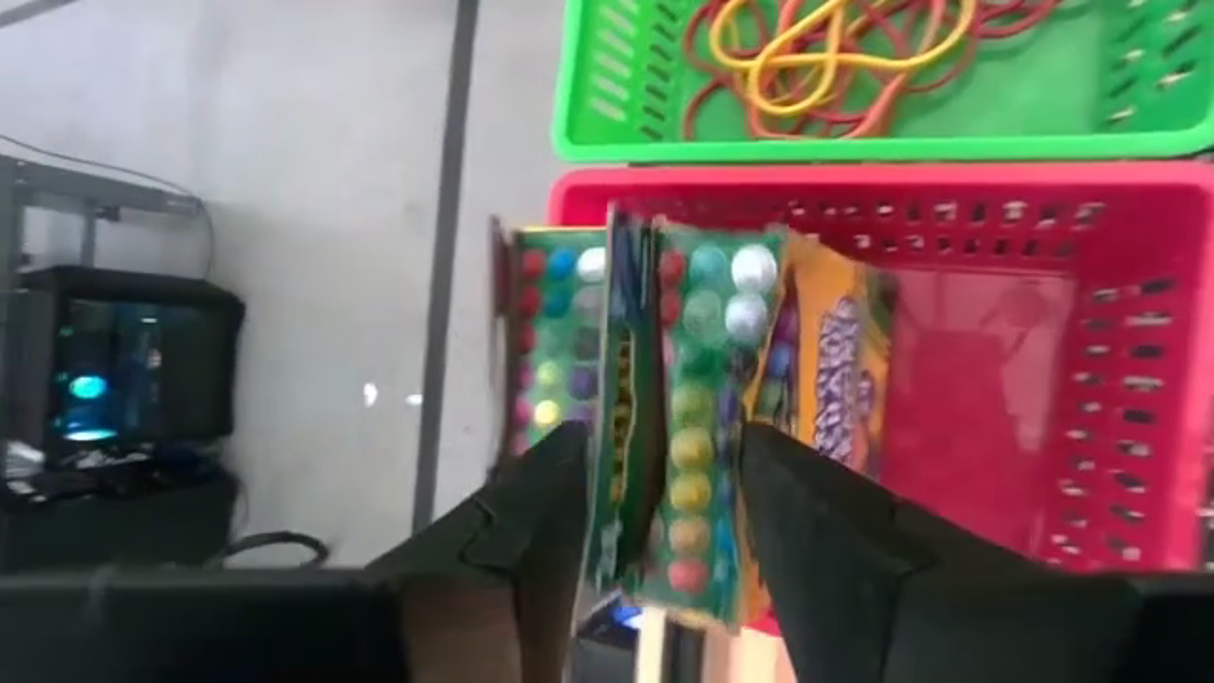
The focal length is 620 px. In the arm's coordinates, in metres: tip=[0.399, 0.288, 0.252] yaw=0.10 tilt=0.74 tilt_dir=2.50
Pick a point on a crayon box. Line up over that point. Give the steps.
Crayon box: at (683, 406)
Spot straight below the gripper: (674, 453)
Gap right in the image ≈ 0.002 m
Gap up in the image ≈ 0.008 m
Image right, in the arm's axes = (cos(yaw), sin(yaw)) = (cos(0.10), sin(0.10)) = (0.995, 0.100)
Image up, in the arm's axes = (-sin(yaw), cos(yaw)) = (-0.100, 0.995)
Move = gap right × image right + gap up × image up = 0.002 × (0.995, 0.100) + 0.008 × (-0.100, 0.995) = (0.001, 0.008) m
New position = tip + move = (0.399, 0.288) + (0.001, 0.008) = (0.400, 0.296) m
Length of the move = √(0.001² + 0.008²) = 0.008 m
Already lined up (within 0.02 m)? 0.008 < 0.02, so yes
